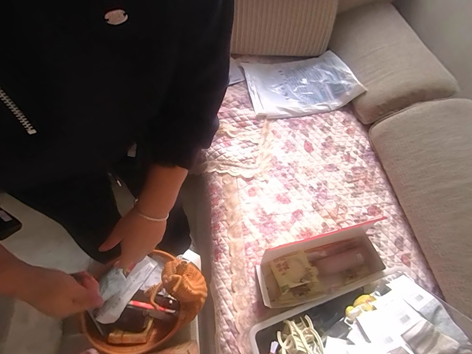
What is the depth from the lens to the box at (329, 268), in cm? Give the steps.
Edge pixels: (258, 283), (376, 251)
Physical size parallel to the image plane: about 37.4 cm
Apparent size = sqrt((376 - 258)^2 + (283 - 251)^2) = 122 px
Focal length: about 240 px
Distance from the camera = focal length * physical size / apparent size = 240 * 37.4 / 122 = 73.6 cm
